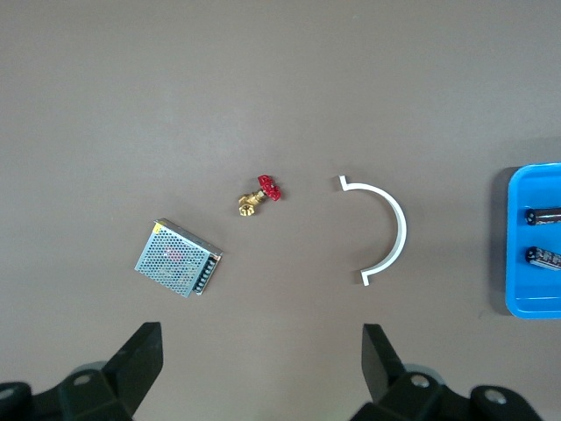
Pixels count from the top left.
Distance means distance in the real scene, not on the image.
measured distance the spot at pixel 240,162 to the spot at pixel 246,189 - 5.0 cm
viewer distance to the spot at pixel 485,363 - 62.7 cm
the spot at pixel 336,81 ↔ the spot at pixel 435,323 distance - 47.1 cm
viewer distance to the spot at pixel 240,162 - 60.9 cm
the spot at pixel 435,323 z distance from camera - 62.4 cm
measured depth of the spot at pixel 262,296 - 64.1 cm
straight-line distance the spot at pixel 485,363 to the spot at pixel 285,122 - 57.6 cm
